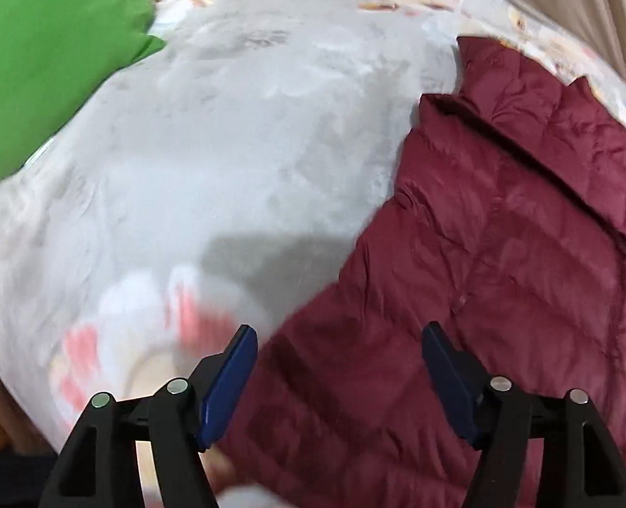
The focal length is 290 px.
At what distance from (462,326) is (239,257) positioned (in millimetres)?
148

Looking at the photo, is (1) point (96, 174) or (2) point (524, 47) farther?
(2) point (524, 47)

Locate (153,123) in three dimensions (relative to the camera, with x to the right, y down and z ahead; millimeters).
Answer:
(-144, -114, 213)

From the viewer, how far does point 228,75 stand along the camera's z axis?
236mm

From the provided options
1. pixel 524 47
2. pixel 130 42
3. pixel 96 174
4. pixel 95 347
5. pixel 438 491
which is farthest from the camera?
pixel 524 47

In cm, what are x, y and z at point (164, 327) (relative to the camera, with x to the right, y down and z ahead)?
(-9.4, 4.6, 16.2)

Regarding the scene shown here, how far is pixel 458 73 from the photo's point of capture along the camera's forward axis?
25.6cm

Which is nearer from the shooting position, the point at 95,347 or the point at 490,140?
the point at 95,347

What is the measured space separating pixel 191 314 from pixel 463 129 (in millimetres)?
252

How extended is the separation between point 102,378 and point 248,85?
0.864 ft

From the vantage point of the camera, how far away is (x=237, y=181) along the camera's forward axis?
0.645ft

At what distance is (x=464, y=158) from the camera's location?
197mm

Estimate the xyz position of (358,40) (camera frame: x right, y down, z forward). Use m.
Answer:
(0.047, -0.243, 0.263)

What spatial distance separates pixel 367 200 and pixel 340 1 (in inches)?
12.77

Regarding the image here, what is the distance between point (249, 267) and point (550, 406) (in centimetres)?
16.7

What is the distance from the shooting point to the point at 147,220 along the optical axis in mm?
185

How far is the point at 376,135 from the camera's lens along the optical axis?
214 mm

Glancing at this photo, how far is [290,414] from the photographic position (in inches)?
5.95

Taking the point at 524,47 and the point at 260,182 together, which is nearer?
the point at 260,182

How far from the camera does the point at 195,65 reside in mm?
241

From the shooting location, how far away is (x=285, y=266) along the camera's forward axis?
0.179 meters

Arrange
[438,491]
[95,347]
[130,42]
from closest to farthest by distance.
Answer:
[438,491] → [95,347] → [130,42]

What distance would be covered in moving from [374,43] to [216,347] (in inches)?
13.11
